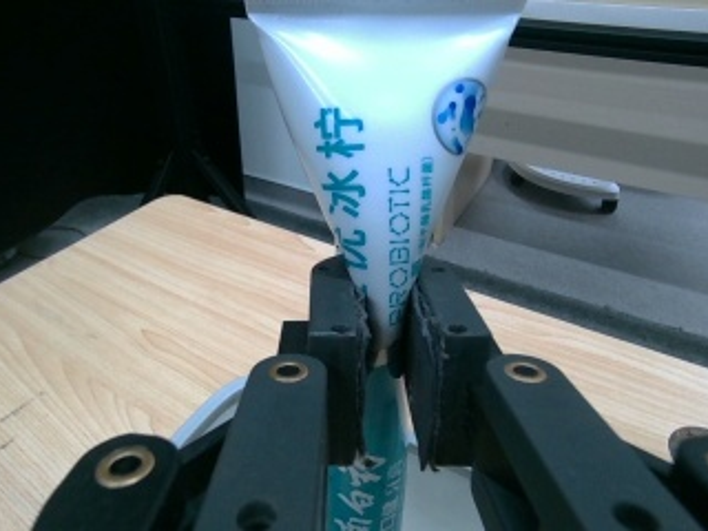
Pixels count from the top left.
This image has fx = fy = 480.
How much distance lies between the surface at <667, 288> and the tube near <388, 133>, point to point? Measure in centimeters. 154.5 cm
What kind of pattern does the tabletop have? The tabletop has a light wood-grain pattern.
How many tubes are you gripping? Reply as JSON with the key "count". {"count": 1}
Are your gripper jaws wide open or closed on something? Your jaws are closed on something, pinching it between them.
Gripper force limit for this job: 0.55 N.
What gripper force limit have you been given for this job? The gripper force limit is 0.55 N.
